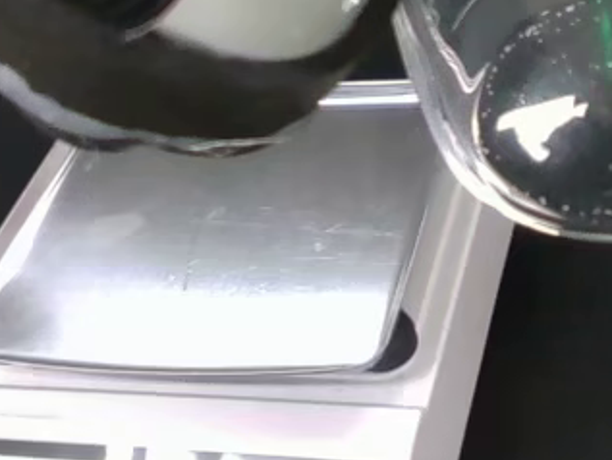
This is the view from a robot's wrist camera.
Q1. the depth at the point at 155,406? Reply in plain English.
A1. The point at 155,406 sits 44.7 centimetres from the camera.

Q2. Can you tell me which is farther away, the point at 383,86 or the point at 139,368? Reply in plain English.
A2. Ranking the point at 383,86 and the point at 139,368 by depth, the farther comes out as the point at 383,86.

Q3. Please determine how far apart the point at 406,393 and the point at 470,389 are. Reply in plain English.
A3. The vector from the point at 406,393 to the point at 470,389 has a length of 5.2 centimetres.

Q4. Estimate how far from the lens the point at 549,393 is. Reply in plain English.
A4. Looking through the camera, the point at 549,393 is about 46.1 centimetres away.

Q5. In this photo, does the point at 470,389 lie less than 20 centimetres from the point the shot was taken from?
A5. No.

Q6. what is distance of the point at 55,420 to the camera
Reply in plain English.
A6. The estimated depth of the point at 55,420 from the camera is 46.1 centimetres.

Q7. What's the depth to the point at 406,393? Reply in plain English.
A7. The camera is separated from the point at 406,393 by 41.9 centimetres.

